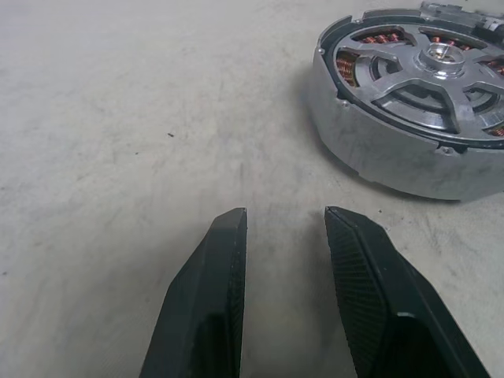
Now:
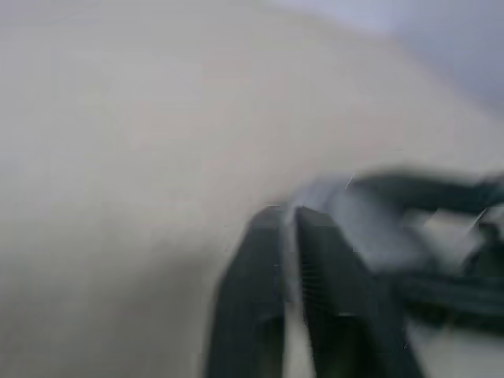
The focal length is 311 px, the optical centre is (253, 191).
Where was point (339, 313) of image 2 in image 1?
on the gripper
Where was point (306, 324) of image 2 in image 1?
on the gripper
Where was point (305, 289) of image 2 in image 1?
on the gripper
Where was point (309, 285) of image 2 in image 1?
on the gripper
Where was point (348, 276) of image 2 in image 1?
on the gripper
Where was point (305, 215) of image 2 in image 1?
on the gripper
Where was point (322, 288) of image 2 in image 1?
on the gripper
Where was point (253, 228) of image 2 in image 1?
on the gripper
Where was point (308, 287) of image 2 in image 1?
on the gripper
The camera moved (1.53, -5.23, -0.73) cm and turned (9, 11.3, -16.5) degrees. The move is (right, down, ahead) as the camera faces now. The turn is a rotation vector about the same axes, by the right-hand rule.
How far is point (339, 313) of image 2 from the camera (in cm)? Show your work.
Match in image 1: it moves with the camera, so can't triangulate
Depth ~ 5.9 cm
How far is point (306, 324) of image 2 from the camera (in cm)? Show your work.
Match in image 1: it moves with the camera, so can't triangulate
Depth ~ 7.0 cm
